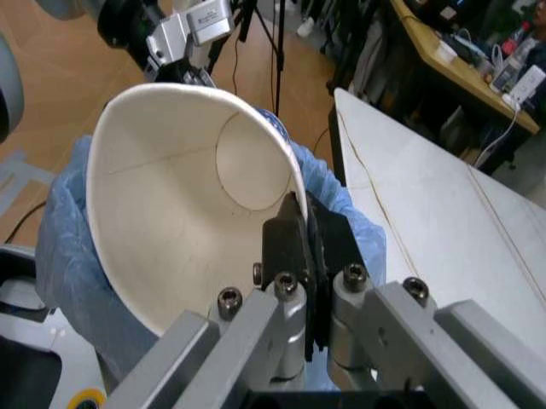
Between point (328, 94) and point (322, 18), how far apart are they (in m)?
0.830

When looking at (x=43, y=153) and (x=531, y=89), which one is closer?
(x=43, y=153)

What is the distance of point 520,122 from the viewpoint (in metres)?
1.451

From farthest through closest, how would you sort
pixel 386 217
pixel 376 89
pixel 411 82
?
pixel 376 89
pixel 411 82
pixel 386 217

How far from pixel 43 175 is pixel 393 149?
4.111 feet

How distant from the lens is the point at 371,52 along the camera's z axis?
207.5cm

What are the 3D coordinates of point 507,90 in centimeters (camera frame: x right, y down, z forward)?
(126.6, -45.9, 146.1)

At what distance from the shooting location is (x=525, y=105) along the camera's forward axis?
4.984 feet

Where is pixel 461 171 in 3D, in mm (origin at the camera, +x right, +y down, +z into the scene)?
(482, -63, 688)

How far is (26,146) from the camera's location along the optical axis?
1.112m

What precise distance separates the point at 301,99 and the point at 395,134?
5.243ft

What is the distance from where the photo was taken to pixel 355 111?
2.042 ft

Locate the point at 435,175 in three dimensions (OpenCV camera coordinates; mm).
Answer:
(371, -50, 617)

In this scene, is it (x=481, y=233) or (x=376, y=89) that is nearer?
(x=481, y=233)

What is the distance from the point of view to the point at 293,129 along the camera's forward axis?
192.6 cm

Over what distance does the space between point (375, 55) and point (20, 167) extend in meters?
2.158

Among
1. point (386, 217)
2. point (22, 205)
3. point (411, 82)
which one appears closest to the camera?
point (386, 217)

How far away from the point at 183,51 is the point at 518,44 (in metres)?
2.018

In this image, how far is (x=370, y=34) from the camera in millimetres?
2048

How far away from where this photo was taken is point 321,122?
2.106m

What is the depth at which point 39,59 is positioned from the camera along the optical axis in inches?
53.20

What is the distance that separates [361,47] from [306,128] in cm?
67.3

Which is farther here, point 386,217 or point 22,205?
point 22,205
